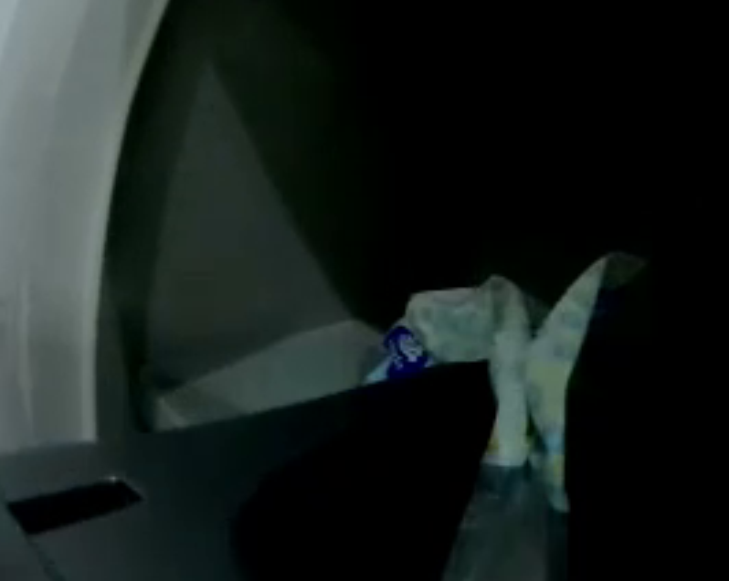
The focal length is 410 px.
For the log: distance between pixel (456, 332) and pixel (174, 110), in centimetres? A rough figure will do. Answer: The distance is about 15 centimetres.
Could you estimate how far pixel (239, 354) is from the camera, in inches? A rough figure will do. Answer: That's 10 inches.
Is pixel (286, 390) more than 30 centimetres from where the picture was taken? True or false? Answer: false
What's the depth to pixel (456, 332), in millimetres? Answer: About 160 millimetres.
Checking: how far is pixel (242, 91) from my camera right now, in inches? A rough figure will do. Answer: The camera is 8 inches from pixel (242, 91).
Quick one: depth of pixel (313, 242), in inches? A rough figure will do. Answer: The depth is 11 inches.
